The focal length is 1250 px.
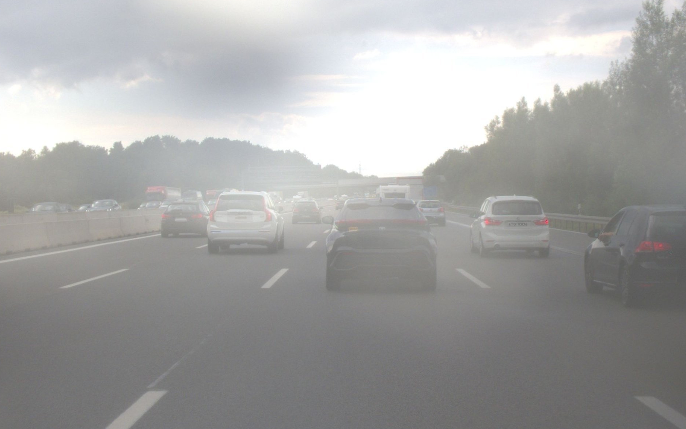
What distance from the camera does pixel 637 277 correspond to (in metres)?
16.1

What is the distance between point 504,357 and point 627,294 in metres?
4.75

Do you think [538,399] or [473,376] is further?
[473,376]

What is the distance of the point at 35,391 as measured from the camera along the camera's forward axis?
9.77 m

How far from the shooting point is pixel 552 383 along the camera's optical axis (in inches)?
398

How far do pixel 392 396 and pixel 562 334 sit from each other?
15.8 ft

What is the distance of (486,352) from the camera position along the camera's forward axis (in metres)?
12.2

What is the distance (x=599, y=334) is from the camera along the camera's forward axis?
13.8 meters

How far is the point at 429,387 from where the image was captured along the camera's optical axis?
991 cm

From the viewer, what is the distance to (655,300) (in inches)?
632

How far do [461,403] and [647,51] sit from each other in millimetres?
46033

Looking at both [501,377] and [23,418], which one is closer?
[23,418]

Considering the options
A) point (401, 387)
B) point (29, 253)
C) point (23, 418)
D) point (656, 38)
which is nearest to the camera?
point (23, 418)

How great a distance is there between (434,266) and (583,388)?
9029mm

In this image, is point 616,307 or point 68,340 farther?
point 616,307

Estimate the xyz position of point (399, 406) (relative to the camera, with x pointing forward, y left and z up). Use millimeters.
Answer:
(9084, -409, -1386)

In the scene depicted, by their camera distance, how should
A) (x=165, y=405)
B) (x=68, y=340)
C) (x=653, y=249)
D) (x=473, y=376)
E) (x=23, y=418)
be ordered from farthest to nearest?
(x=653, y=249) → (x=68, y=340) → (x=473, y=376) → (x=165, y=405) → (x=23, y=418)

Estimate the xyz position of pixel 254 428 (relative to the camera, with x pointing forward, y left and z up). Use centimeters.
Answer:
(814, 58, -138)

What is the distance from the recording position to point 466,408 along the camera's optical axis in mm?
8870

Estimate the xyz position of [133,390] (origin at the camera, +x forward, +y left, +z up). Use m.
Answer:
(9.69, 1.62, -1.35)

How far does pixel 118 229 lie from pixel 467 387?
40272 millimetres

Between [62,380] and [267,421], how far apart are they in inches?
101

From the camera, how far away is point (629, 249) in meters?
16.2
